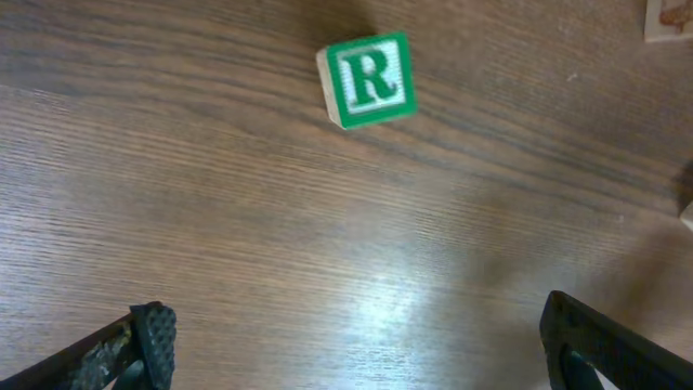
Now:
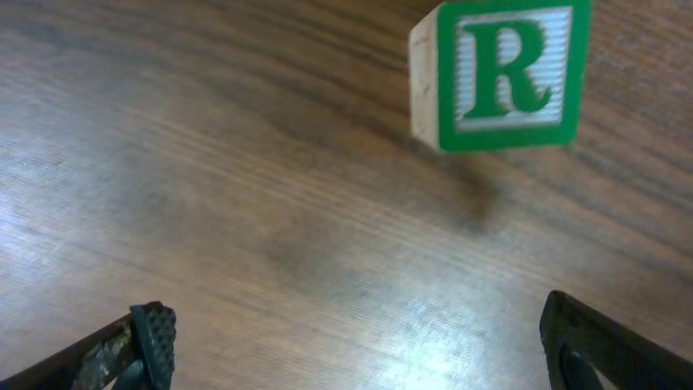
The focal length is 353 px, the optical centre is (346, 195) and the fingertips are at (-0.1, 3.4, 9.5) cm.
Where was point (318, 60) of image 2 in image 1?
[260, 81]
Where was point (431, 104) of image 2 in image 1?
[334, 101]
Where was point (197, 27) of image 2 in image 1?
[174, 70]
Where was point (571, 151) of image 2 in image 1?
[431, 115]
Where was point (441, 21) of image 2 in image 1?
[329, 56]
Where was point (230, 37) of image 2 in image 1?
[198, 73]
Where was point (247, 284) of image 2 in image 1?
[237, 242]
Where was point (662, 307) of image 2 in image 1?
[506, 205]
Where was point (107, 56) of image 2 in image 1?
[112, 98]
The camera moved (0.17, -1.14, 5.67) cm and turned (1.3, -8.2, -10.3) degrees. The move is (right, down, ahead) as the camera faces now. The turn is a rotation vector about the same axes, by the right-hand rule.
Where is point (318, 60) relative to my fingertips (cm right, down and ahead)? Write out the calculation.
In image 1: (260, 81)
Lens distortion: small
Without the rotation = (260, 81) rotated by (-1.3, 8.2, 10.3) degrees = (332, 83)
Parallax in y = 83 - 60 = 23 px
Pixels from centre = 83 - 195 = -112 px
Depth = (focal length × move down - pixels from centre × move ahead) / parallax = (353 × (-1.14) - (-112) × 5.67) / 23 = (-402.42 - (-635.04)) / 23 = 232.62 / 23 = 10.1 cm
Right of the camera = (x - centre x) × depth / focal length = (318 - 346) × 10.1 / 353 = -0.8 cm
Down from the camera = (y - centre y) × depth / focal length = (60 - 195) × 10.1 / 353 = -3.9 cm
From the fingertips = (right, down, depth) - fingertips = (-0.8, -3.9, 10.1) - (-0.1, 3.4, 9.5) = (-0.7, -7.3, 0.6) cm
Is that point where the fingertips would close? no
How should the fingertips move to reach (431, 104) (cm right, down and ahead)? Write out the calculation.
In image 1: (334, 101)
Lens distortion: small
Without the rotation = (334, 101) rotated by (-1.3, 8.2, 10.3) degrees = (401, 113)
Parallax in x = 401 - 431 = -30 px
Pixels from centre = 401 - 346 = 55 px
Depth = (focal length × move right - pixels from centre × move ahead) / parallax = (353 × 0.17 - 55 × 5.67) / (-30) = (60.01 - 311.85) / (-30) = -251.84 / (-30) = 8.4 cm
Right of the camera = (x - centre x) × depth / focal length = (431 - 346) × 8.4 / 353 = 2.0 cm
Down from the camera = (y - centre y) × depth / focal length = (104 - 195) × 8.4 / 353 = -2.2 cm
From the fingertips = (right, down, depth) - fingertips = (2.0, -2.2, 8.4) - (-0.1, 3.4, 9.5) = (2.1, -5.6, -1.1) cm
Is that point where the fingertips would close? no
